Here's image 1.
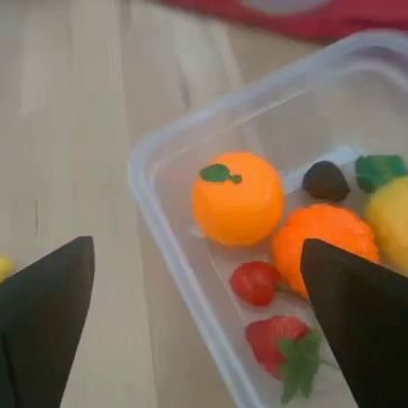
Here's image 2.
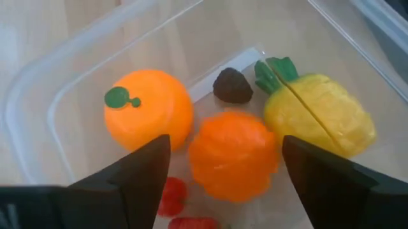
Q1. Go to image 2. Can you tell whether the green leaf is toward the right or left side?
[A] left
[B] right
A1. A

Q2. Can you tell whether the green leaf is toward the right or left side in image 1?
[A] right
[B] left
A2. A

